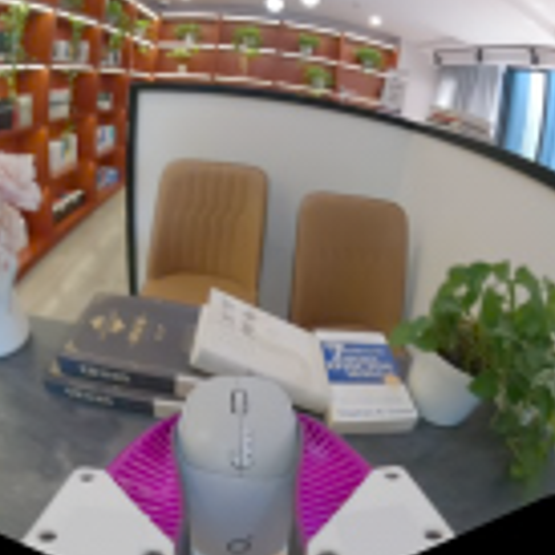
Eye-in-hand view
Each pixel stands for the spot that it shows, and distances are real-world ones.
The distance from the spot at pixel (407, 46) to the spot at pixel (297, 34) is 1.443 m.
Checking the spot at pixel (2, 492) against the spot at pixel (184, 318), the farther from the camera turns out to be the spot at pixel (184, 318).
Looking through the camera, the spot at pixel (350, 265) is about 1.116 m away.
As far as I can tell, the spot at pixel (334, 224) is 1.077 m from the camera.
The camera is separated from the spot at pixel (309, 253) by 1.074 m.
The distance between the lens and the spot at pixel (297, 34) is 3.714 m.
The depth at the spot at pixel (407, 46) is 3.641 m.
